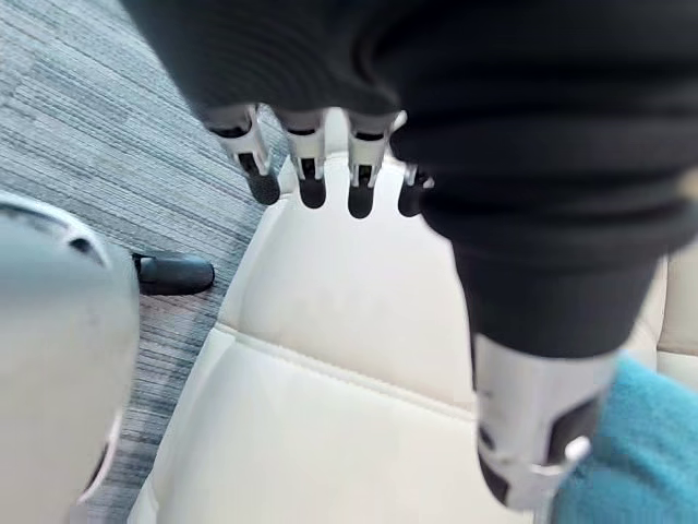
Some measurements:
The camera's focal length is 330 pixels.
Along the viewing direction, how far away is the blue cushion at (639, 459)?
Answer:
26.7cm
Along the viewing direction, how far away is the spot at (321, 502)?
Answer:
21.8cm
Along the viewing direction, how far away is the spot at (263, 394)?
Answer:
23.4cm
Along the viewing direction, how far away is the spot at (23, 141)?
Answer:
47.3cm
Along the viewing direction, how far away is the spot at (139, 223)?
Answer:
53.0cm
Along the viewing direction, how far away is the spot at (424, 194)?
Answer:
6.2cm
